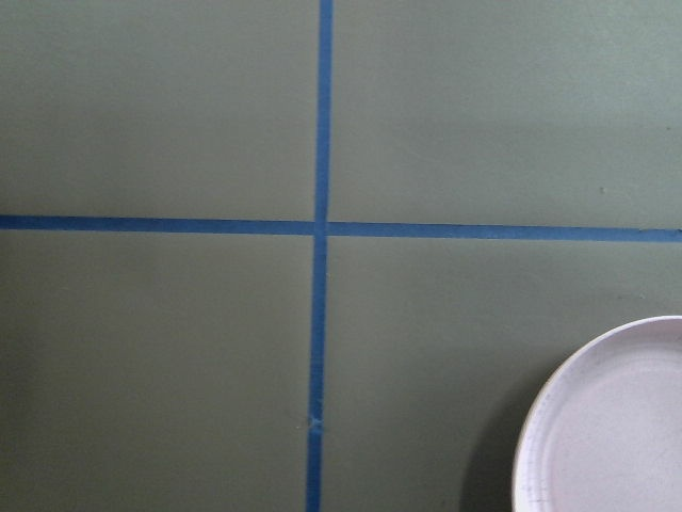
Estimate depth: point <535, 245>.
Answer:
36.0 cm from the camera.
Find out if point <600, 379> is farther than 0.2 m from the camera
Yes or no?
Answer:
Yes.
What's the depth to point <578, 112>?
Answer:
Depth: 37.0 cm.
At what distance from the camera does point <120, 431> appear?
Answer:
33.2 cm from the camera.
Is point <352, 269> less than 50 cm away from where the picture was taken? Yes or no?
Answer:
Yes.
